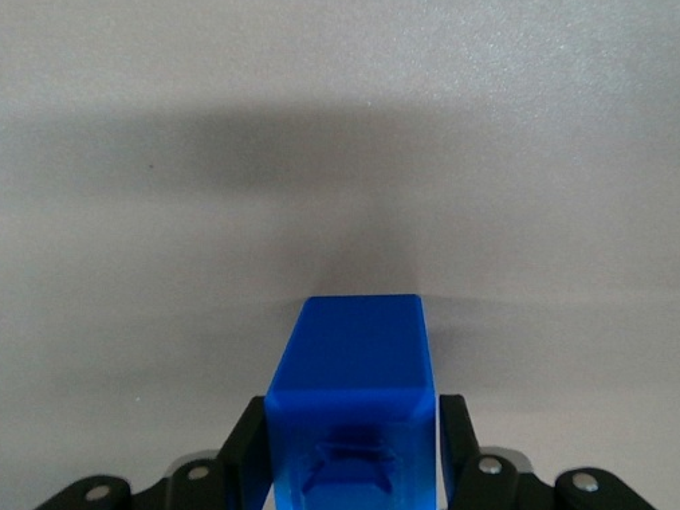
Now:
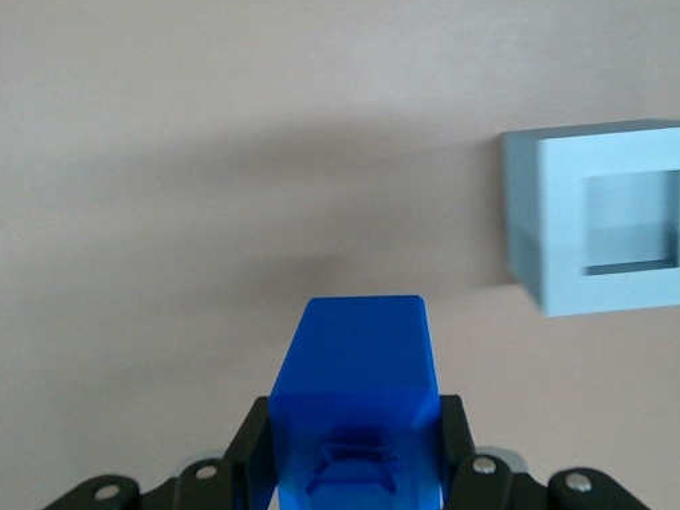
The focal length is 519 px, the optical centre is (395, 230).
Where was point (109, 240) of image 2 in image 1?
[192, 131]
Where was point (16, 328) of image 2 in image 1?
[10, 271]
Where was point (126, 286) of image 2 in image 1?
[211, 218]
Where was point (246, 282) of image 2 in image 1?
[422, 232]
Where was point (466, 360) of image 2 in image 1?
out of view
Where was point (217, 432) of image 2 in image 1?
hidden
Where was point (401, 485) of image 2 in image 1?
moved
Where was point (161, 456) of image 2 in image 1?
hidden
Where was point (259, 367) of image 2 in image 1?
hidden
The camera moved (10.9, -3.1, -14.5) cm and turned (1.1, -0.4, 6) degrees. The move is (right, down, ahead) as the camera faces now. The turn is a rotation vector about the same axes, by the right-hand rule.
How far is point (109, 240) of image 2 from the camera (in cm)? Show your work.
Match in image 1: (192, 131)
Lens distortion: small
With the camera's turn undone = (192, 131) rotated by (-1.1, 0.4, -6) degrees = (188, 163)
Shift in x = 188 − 109 = 79 px
Pixels from centre = 188 − 395 = -207 px
Depth = (focal length × move right − pixels from centre × move ahead) / shift = (519 × 10.9 − (-207) × (-14.5)) / 79 = (5657.1 − 3001.5) / 79 = 2655.6 / 79 = 33.6 cm
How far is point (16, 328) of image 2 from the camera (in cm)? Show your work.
Match in image 1: (10, 271)
Lens distortion: small
With the camera's turn undone = (10, 271) rotated by (-1.1, 0.4, -6) degrees = (22, 321)
Shift in y = 321 − 328 = -7 px, too small to triangulate
Estimated depth ≈ 34.3 cm
